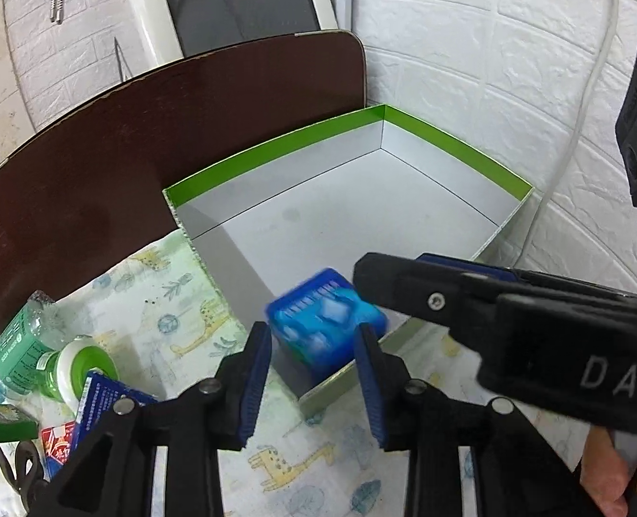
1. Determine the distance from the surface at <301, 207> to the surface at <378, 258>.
7.9 in.
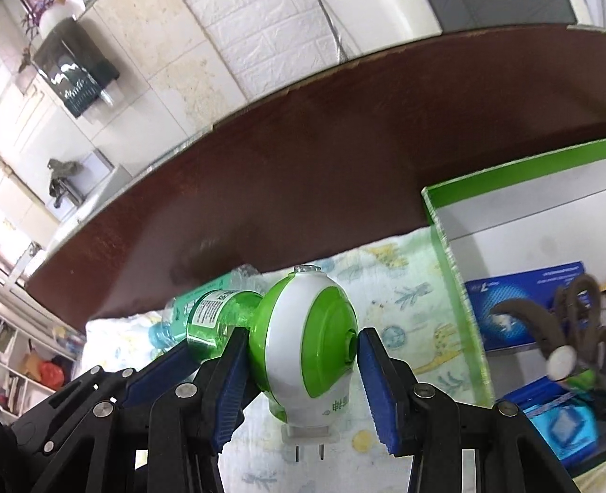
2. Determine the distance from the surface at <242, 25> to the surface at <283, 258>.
22.4 in.
